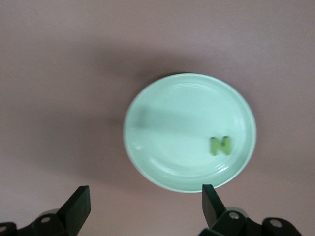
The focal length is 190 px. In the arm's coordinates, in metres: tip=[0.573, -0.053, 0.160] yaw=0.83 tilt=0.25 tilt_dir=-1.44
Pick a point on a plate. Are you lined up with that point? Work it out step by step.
Plate: pixel (189, 130)
Going straight down, the gripper lands at: (166, 126)
Offset right in the picture ≈ 0.038 m
Offset up in the picture ≈ -0.007 m
Picture right, in the arm's axes = (cos(yaw), sin(yaw)) = (cos(0.83), sin(0.83)) = (0.675, 0.738)
Picture up, in the arm's axes = (-sin(yaw), cos(yaw)) = (-0.738, 0.675)
Move = offset right * picture right + offset up * picture up = 0.038 * (0.675, 0.738) + (-0.007) * (-0.738, 0.675) = (0.031, 0.023) m
Target = tip + move = (0.573, -0.053) + (0.031, 0.023) = (0.604, -0.030) m
Length of the move = sqrt(0.031^2 + 0.023^2) = 0.039 m
Lined up (within 0.02 m)? 0.039 >= 0.02, so no
